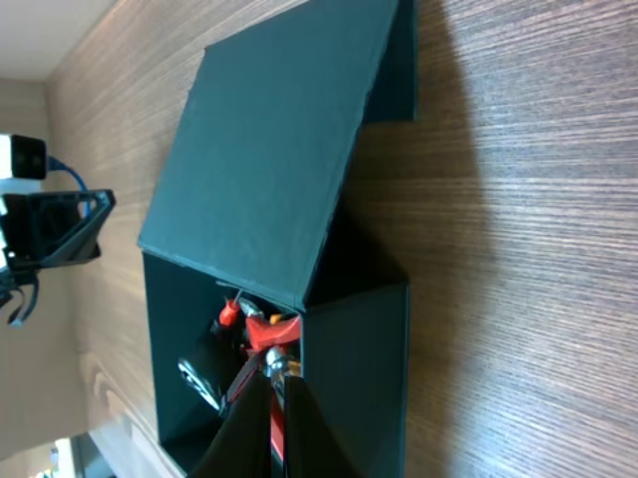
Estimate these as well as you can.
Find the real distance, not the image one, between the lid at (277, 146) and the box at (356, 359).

approximately 0.122 m

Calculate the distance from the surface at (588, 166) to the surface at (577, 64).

approximately 0.040 m

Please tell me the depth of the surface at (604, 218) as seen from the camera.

approximately 0.179 m

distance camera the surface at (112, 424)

approximately 0.762 m

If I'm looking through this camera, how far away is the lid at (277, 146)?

approximately 0.240 m

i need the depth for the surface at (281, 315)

approximately 0.309 m

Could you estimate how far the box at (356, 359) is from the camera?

approximately 0.224 m

